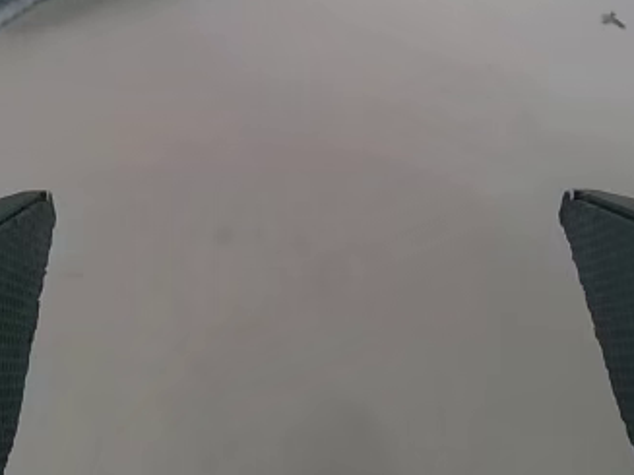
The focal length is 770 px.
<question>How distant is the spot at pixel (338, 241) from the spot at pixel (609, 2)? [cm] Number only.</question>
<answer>13.9</answer>
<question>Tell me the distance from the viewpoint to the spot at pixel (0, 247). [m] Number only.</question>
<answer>0.081</answer>
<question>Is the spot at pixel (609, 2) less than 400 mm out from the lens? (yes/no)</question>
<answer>Yes</answer>
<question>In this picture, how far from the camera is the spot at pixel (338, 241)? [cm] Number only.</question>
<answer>16.8</answer>
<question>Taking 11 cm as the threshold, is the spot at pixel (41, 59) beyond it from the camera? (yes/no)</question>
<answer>Yes</answer>
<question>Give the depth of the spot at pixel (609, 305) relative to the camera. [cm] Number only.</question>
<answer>9.7</answer>
